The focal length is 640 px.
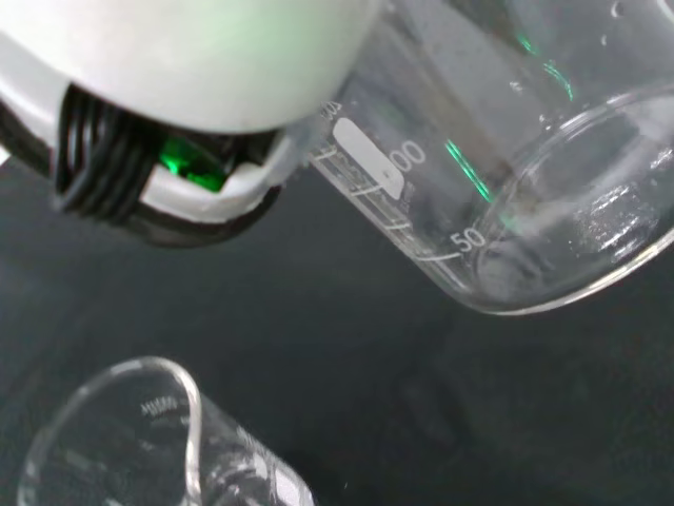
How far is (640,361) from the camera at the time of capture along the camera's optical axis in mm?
260

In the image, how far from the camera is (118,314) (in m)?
0.405

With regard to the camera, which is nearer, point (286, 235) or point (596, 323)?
point (596, 323)

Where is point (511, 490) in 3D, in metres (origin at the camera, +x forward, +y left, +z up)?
(0.248, -0.065, -0.090)

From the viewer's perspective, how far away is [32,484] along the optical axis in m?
0.344

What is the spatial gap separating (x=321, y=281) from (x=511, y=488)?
151 millimetres

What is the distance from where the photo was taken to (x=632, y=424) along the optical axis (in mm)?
246

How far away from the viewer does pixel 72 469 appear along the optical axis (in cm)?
34.0

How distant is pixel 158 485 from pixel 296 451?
7.3 cm

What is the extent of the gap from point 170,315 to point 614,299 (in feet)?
0.803

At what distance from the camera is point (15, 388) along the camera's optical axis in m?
0.398

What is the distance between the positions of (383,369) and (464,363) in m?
0.039

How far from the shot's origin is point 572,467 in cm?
24.5

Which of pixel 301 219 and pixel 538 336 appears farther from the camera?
pixel 301 219

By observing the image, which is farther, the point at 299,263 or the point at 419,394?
the point at 299,263

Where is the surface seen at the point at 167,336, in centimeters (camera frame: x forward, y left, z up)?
(37.5, 10.0, -4.8)

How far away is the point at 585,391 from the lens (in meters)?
0.261

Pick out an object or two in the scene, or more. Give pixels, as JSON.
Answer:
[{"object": "held beaker", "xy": [495, 168]}, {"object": "standing beaker", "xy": [137, 444]}]
